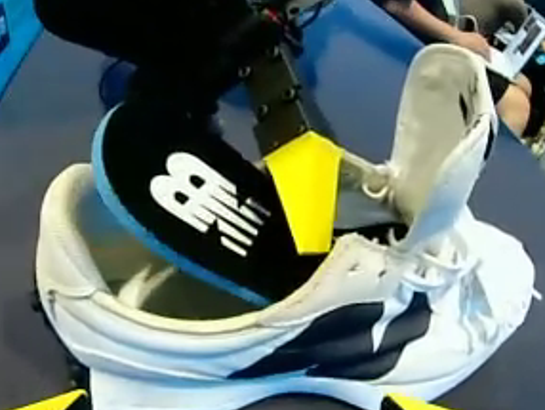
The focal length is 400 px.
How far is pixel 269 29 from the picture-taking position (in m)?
0.157

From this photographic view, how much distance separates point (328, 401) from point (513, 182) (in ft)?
1.100

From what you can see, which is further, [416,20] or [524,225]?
[416,20]

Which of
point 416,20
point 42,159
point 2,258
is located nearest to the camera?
point 2,258

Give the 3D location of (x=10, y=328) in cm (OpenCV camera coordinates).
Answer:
(-15.8, 7.2, 19.8)

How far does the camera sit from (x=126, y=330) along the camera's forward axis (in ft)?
0.433

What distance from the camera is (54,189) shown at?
0.414ft

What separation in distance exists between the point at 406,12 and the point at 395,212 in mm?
1235

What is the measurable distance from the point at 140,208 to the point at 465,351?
0.587ft

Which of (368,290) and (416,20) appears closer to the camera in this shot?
(368,290)

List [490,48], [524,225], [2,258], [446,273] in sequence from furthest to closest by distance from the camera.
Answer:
[490,48] > [524,225] > [2,258] > [446,273]

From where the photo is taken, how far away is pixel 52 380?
0.599 ft

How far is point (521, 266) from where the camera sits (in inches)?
8.53

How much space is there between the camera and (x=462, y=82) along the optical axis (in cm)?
14.1

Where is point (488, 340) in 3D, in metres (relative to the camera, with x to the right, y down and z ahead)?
(0.121, 0.070, 0.190)

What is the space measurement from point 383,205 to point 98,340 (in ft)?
0.452

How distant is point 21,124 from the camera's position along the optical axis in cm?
33.7

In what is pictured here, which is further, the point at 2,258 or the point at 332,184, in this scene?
the point at 2,258

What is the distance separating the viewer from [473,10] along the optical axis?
1.554 m

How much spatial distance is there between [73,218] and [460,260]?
16.3 centimetres

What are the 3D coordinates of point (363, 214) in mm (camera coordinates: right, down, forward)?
(42, 4, 184)

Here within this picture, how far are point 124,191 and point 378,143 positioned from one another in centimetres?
32.3

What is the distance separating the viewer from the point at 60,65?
1.410 feet
